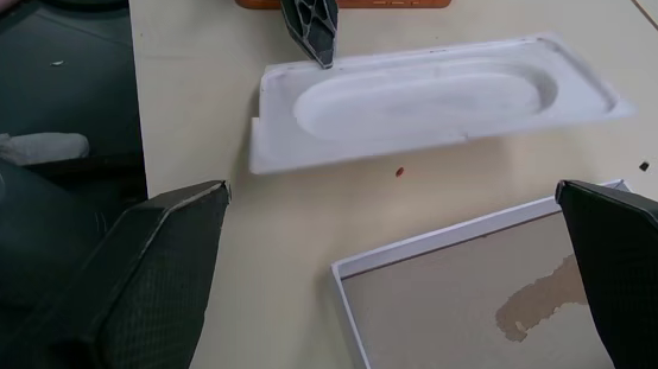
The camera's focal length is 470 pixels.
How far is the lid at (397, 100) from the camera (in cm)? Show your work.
Actual size ≈ 19.4 cm
Opposite edges: (254, 121), (593, 73)
Size in pixels = sqrt((593 - 254)^2 + (121 - 73)^2) = 342 px
Depth = focal length * actual size / size in pixels = 470 * 19.4 / 342 = 26.7 cm
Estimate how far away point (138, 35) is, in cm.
27.9
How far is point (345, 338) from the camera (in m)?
0.20
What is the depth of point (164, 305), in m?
0.07
